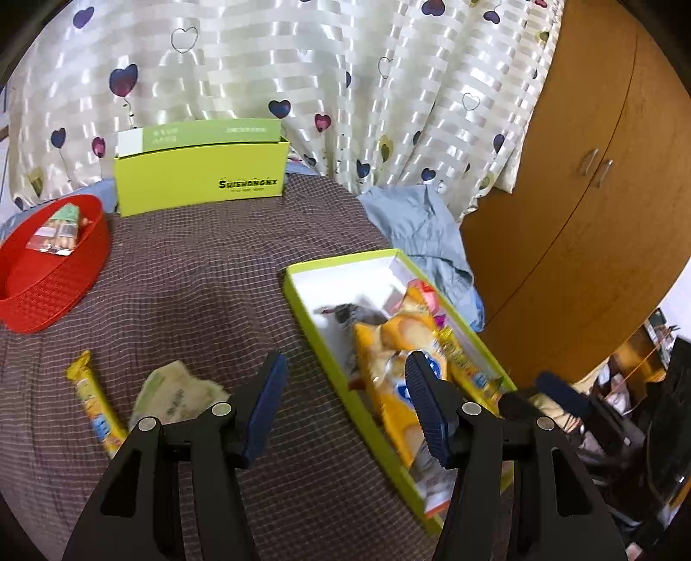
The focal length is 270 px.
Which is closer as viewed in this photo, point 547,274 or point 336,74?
point 336,74

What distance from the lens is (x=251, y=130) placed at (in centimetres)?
31.0

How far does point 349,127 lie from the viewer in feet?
1.722

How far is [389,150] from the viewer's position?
1.997ft

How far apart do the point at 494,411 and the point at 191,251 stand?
0.341 metres

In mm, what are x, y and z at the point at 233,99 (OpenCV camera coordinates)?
(-213, -368, 384)

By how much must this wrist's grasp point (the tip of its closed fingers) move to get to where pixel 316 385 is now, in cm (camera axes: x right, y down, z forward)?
(-2.2, 4.6, 8.3)

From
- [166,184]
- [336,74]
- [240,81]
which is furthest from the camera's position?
[336,74]

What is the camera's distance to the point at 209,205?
0.342 m

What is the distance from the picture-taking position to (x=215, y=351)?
20.7 centimetres

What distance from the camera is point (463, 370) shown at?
193 millimetres

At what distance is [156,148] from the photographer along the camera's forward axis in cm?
24.9

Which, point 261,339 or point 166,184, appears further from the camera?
point 166,184

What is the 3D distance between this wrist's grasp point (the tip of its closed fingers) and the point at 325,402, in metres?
0.096

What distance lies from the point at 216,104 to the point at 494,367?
0.606 m

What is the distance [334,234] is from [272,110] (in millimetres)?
318

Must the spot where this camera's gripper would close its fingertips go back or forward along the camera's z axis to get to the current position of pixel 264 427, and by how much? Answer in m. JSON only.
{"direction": "back", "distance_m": 0.051}

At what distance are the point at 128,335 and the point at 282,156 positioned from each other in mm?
323

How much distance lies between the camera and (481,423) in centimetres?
6.5

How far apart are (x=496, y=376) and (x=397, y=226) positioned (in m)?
0.407

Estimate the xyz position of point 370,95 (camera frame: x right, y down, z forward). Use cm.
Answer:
(5.9, -41.5, 45.4)

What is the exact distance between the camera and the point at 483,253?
33.75 inches

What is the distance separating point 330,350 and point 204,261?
0.170 m

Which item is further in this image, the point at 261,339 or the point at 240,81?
the point at 240,81

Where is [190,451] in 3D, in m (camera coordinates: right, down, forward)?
(-0.047, 0.050, 0.060)

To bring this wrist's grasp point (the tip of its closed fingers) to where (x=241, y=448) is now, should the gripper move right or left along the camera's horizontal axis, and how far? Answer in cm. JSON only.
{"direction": "left", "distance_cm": 2.9}

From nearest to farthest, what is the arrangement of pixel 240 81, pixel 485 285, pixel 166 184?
pixel 166 184 < pixel 240 81 < pixel 485 285
